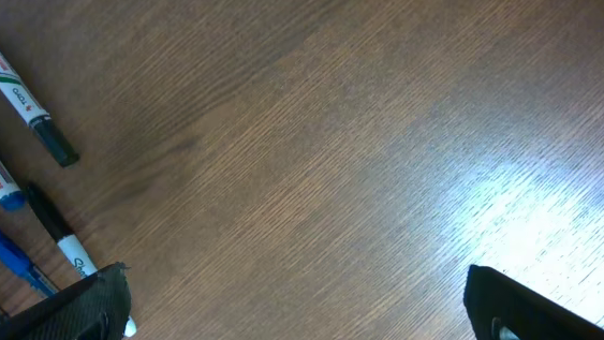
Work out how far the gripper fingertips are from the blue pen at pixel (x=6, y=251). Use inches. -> Something like 10.6 inches.
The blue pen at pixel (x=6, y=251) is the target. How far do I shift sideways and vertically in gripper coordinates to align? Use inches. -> Move 8.5 inches left and 3.8 inches down.
